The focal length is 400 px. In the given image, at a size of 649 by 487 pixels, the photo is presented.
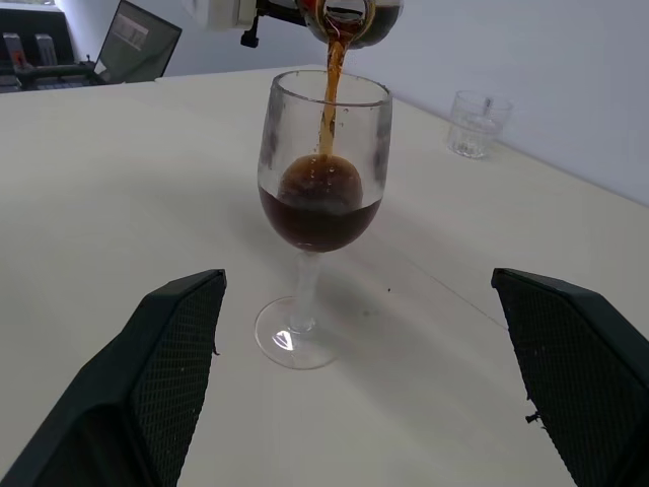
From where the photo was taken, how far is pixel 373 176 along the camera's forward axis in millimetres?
203

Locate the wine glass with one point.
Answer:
[322, 203]

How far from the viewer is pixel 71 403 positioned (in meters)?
0.056

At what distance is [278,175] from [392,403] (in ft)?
0.537

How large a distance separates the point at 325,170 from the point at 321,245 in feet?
0.140

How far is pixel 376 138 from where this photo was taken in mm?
192

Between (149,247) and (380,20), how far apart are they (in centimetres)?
25.8

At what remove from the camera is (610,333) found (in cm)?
6.6

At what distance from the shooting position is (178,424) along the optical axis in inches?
2.83

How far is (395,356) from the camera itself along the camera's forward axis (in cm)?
28.6

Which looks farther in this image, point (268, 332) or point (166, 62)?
point (166, 62)

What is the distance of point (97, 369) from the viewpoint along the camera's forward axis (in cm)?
6.1

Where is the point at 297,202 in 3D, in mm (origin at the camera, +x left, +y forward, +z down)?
(10, 197, -20)

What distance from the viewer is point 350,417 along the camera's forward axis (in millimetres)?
244

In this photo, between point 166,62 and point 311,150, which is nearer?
point 311,150

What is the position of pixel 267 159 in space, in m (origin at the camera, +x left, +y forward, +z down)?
(0.025, 0.202, -0.042)

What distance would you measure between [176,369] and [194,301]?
0.015 meters

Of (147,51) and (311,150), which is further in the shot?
(147,51)
